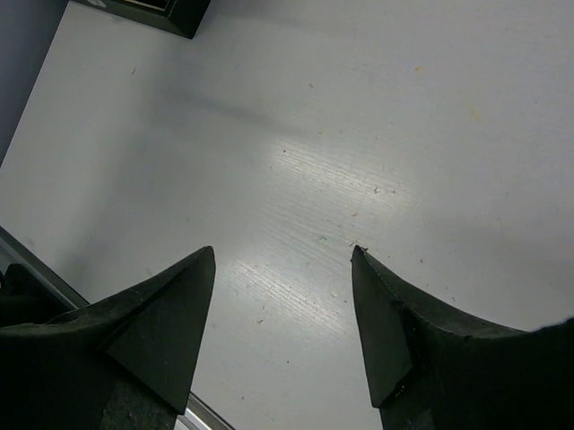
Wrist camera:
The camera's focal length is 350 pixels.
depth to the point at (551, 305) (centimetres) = 26.6
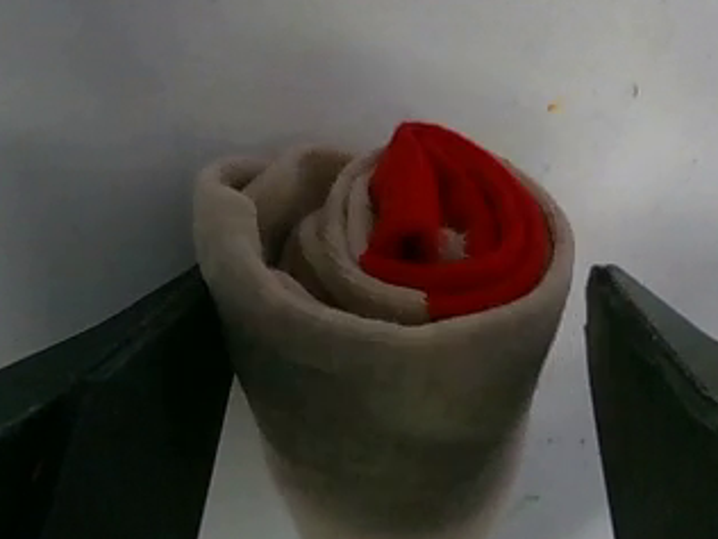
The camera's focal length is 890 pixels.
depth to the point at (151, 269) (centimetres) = 14.9
